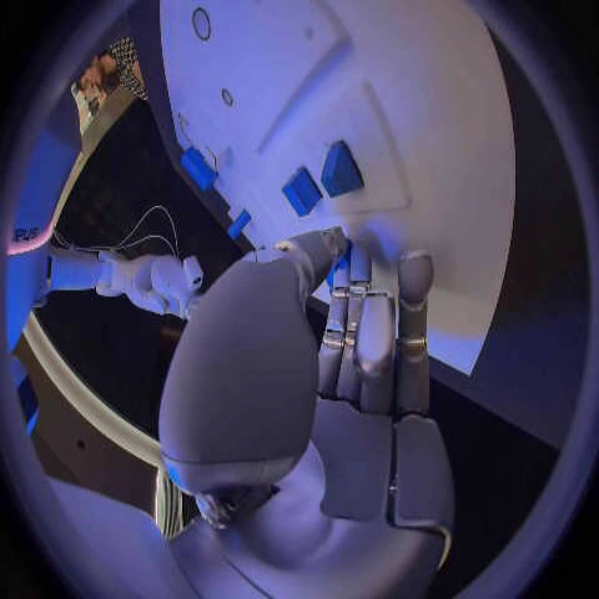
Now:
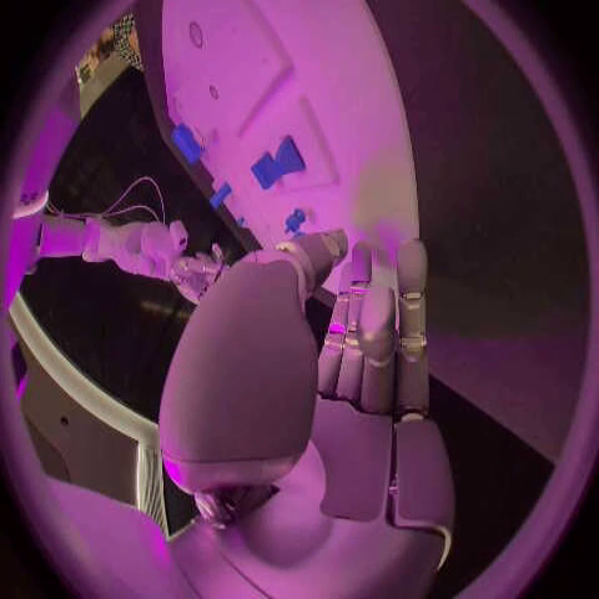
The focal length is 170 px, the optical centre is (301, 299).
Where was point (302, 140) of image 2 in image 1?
[362, 145]
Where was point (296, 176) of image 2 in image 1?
[349, 197]
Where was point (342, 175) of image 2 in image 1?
[414, 195]
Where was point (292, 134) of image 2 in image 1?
[346, 137]
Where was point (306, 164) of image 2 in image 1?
[364, 179]
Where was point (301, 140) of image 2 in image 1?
[360, 145]
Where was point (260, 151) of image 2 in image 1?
[293, 167]
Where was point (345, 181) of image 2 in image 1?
[417, 203]
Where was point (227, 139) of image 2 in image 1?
[246, 157]
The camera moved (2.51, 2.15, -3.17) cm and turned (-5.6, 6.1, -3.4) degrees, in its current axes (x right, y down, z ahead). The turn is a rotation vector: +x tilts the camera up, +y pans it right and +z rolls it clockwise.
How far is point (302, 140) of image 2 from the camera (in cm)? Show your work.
Same point in image 1: (362, 145)
Lens distortion: too large to triangulate
Depth ≈ 9.3 cm
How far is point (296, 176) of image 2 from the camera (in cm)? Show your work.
Same point in image 1: (349, 197)
Lens distortion: too large to triangulate
Depth ≈ 12.5 cm
